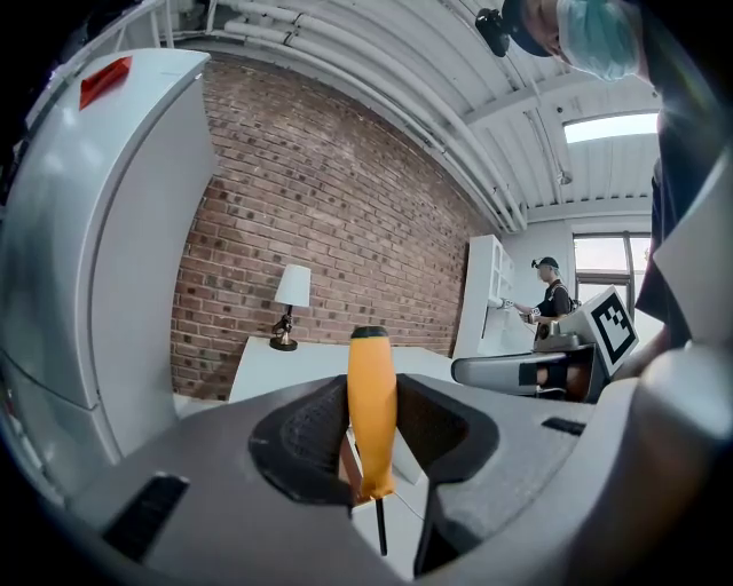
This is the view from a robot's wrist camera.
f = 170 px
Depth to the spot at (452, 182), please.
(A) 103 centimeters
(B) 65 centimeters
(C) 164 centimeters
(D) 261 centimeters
C
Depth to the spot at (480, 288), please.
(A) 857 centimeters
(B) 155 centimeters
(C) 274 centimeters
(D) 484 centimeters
B
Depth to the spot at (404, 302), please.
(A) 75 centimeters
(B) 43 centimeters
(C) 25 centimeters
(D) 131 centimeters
D
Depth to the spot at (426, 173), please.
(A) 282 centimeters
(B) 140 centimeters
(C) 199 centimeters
B
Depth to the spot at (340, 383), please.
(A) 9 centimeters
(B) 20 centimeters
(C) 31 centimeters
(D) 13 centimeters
A
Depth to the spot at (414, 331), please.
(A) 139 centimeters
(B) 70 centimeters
A
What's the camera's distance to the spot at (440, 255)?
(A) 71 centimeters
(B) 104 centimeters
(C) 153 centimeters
C
